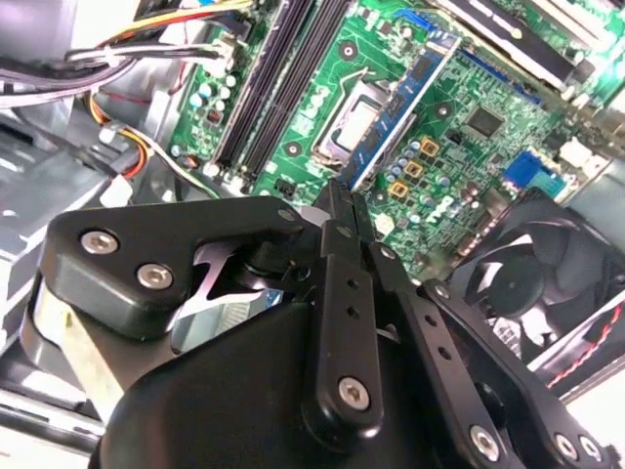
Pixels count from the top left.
Question: What's the range from the camera to the surface at (138,266)? Reply in plain English.
Answer: 7.5 centimeters or so.

Question: I'd like the distance from the camera to the case fan at (542,263). Reply in plain English.
Answer: Estimated at 20.6 centimeters.

Question: For my depth test, please say which of the surface at (117,23) and the surface at (360,422) is the farther object. Reply in plain English.
Answer: The more distant is the surface at (117,23).

